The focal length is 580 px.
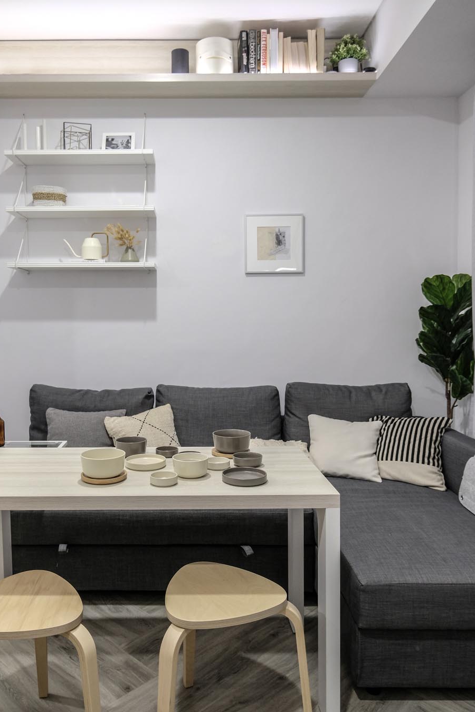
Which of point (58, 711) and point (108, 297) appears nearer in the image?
point (58, 711)

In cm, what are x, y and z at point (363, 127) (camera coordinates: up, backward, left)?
(133, -339, -73)

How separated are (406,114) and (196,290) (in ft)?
5.23

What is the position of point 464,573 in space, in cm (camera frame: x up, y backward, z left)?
(-69, -183, -72)

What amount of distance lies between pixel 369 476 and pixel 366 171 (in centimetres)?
178

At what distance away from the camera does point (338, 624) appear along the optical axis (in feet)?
5.48

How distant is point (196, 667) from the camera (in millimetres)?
2015

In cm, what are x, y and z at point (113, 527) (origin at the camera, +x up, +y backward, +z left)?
(-73, -242, 53)

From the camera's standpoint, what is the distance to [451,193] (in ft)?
11.3

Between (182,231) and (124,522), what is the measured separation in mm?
1736

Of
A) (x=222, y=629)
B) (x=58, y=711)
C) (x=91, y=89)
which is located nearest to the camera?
(x=58, y=711)

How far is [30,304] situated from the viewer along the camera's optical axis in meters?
3.38

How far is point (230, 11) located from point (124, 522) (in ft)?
8.59

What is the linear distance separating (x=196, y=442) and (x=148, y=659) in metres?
1.15

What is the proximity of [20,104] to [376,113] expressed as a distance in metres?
2.05

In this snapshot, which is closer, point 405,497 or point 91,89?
point 405,497

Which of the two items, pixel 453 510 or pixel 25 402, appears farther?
pixel 25 402

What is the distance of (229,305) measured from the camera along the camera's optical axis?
3.42 metres

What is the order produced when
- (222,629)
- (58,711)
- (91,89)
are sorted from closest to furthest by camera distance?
1. (58,711)
2. (222,629)
3. (91,89)

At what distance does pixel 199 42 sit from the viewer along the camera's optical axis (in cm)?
318

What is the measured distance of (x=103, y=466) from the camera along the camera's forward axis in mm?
1592

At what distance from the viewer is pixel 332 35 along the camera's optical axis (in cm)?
335

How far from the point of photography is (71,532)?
2.42 metres
